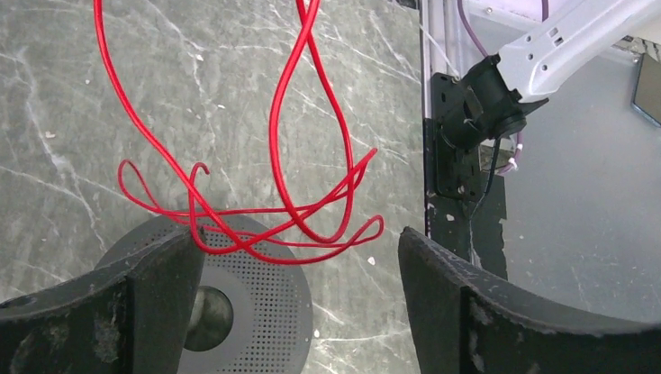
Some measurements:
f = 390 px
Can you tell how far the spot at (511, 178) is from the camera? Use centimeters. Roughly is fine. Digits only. 58
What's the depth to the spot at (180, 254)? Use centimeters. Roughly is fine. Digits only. 12
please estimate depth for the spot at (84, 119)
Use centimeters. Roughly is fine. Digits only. 42
